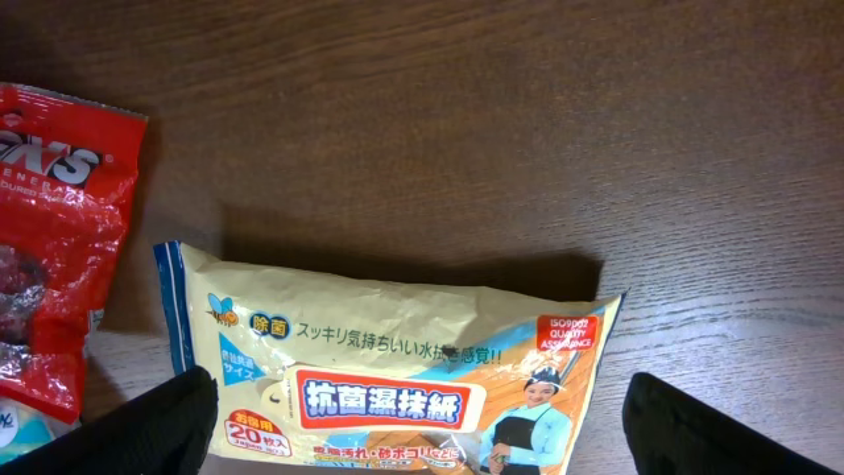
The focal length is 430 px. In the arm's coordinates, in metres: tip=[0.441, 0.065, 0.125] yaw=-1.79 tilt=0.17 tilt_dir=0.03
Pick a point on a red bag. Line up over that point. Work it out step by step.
Red bag: at (69, 137)
Going straight down, the gripper lands at: (430, 238)
Offset right in the picture ≈ -0.174 m
Offset up in the picture ≈ 0.050 m
Picture right, in the arm's axes = (cos(yaw), sin(yaw)) = (cos(-1.79), sin(-1.79)) = (-0.217, -0.976)
Picture up, in the arm's axes = (-sin(yaw), cos(yaw)) = (0.976, -0.217)
Move = offset right × picture right + offset up × picture up = -0.174 × (-0.217, -0.976) + 0.050 × (0.976, -0.217) = (0.087, 0.159) m
New position = tip + move = (0.441, 0.065) + (0.087, 0.159) = (0.528, 0.224) m
Distance to move = √(0.087² + 0.159²) = 0.181 m
Already lined up (within 0.02 m)? 0.181 ≥ 0.02, so no
